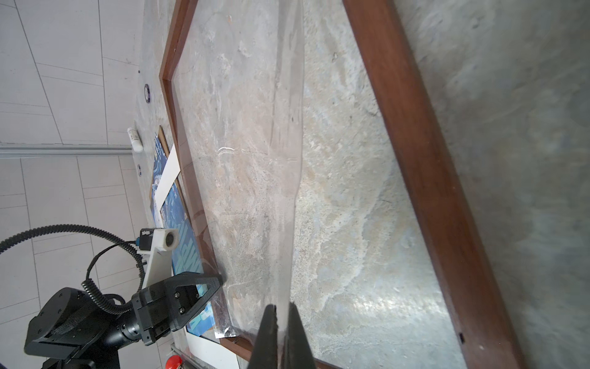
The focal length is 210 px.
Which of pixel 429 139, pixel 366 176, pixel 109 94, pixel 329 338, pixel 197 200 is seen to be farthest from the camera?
pixel 109 94

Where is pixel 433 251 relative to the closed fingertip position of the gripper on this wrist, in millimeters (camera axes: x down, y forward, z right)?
(-26, 8, 75)

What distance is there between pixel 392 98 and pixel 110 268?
970mm

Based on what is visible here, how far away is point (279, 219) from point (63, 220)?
0.90 metres

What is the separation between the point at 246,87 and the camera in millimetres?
210

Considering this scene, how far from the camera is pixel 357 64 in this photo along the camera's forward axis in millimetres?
124

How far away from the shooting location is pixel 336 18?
129 mm

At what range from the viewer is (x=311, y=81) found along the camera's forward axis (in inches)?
5.91

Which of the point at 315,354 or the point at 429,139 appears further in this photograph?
the point at 315,354

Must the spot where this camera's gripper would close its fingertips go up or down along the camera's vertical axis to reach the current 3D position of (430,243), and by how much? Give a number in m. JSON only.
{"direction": "up", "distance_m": 0.030}

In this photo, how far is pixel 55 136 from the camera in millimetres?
684

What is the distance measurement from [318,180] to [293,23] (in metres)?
0.11

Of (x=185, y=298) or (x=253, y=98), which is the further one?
(x=185, y=298)

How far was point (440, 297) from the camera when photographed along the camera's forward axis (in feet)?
0.35

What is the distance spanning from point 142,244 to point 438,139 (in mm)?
384

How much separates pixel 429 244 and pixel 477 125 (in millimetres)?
54

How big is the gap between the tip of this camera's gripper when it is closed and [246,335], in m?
0.23

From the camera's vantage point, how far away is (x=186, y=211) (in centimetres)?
40.0

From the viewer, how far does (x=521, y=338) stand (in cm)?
8.8

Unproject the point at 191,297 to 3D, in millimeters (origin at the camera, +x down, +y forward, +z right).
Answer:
(139, 313, -140)

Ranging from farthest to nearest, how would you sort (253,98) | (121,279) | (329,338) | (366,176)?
1. (121,279)
2. (253,98)
3. (329,338)
4. (366,176)

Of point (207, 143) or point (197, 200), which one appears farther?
point (197, 200)

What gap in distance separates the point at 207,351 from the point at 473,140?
0.52m

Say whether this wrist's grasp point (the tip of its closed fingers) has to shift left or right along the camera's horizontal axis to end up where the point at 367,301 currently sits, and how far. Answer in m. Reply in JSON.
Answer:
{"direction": "right", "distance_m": 0.057}

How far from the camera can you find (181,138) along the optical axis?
0.37m

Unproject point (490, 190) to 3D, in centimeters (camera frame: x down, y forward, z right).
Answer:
(-0.4, 8.9, 8.9)

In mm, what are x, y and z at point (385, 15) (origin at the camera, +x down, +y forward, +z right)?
(-85, 103, 50)
